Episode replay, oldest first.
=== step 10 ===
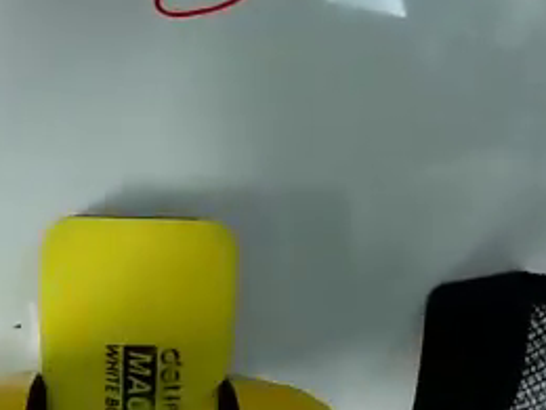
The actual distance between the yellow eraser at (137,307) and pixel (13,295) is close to 5 cm.
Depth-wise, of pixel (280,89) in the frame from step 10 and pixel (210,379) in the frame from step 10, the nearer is pixel (210,379) in the frame from step 10.
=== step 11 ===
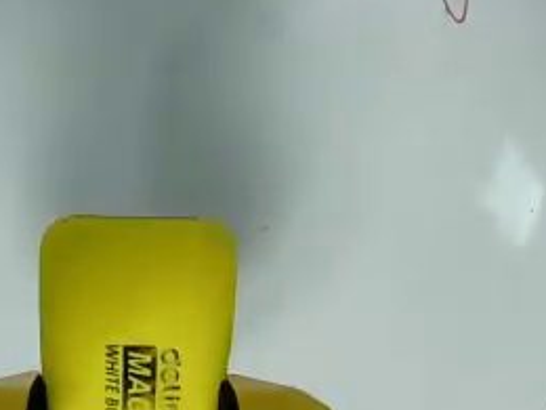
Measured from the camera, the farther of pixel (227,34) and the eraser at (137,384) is pixel (227,34).
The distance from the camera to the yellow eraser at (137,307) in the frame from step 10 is 10 cm.
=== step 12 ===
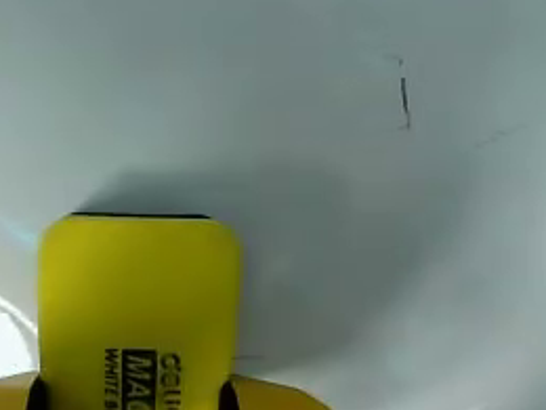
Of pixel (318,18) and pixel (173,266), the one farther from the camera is pixel (318,18).
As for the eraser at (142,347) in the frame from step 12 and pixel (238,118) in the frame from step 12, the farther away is pixel (238,118) in the frame from step 12.
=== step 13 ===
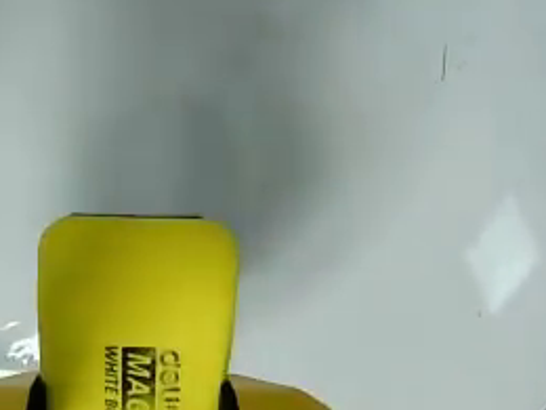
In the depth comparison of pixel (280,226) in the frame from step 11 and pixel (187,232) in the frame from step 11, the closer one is pixel (187,232) in the frame from step 11.
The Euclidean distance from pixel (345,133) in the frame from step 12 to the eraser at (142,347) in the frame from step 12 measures 9 cm.
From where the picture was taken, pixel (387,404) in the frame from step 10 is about 17 cm away.
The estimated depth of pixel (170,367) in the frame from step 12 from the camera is 10 cm.
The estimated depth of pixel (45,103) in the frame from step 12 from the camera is 12 cm.
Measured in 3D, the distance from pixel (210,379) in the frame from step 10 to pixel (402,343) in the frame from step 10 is 9 cm.
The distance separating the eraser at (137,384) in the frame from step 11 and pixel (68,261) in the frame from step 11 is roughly 3 cm.
